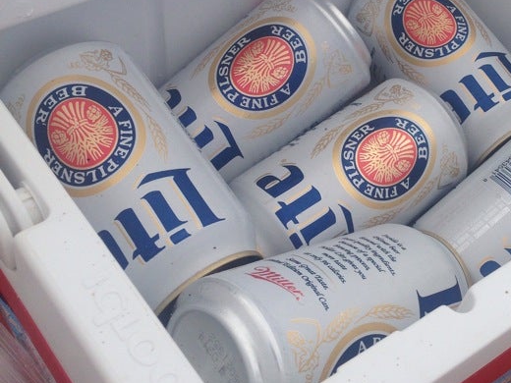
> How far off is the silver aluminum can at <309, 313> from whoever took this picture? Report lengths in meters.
about 0.500 m
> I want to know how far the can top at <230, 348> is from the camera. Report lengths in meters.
about 0.490 m
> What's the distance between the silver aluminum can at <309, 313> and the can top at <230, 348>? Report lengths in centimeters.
about 3.4 cm
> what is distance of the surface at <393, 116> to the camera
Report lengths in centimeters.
about 60.4 cm
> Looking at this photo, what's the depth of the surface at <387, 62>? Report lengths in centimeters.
about 66.7 cm
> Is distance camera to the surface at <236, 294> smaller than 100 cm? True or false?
true
